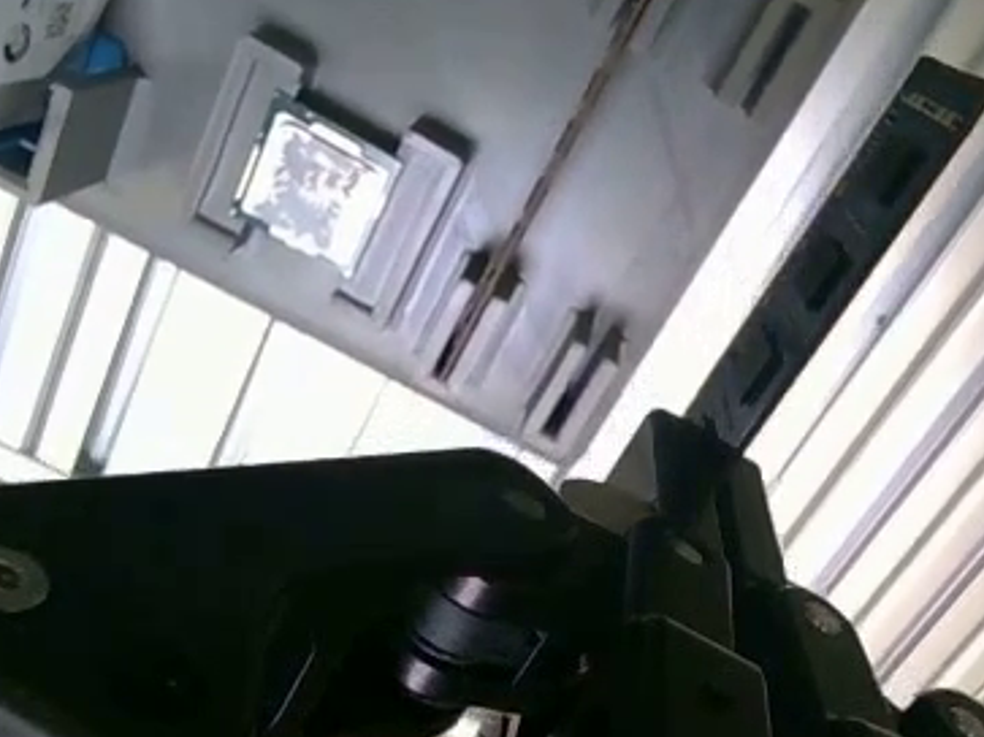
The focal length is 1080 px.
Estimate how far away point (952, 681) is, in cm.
39.2
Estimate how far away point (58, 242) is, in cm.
32.1
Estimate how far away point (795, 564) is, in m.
0.37
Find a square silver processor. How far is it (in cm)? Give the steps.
Pixel: (318, 182)
Endpoints: (256, 157), (377, 217)
Size in the image = sqrt((377 - 256)^2 + (217 - 157)^2) = 135 px
Actual size: about 3.6 cm
Depth = focal length * actual size / size in the image = 1080 * 3.6 / 135 = 28.8 cm
